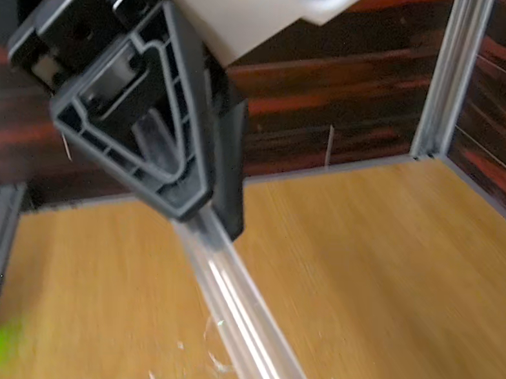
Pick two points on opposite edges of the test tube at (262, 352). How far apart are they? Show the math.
Real span ≈ 1.6 cm
Endpoints: (234, 367), (286, 341)
Span in the image = √((286 − 234)² + (367 − 341)²) = 58 px
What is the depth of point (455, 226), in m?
0.62
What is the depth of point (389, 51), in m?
0.70
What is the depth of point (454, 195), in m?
0.67
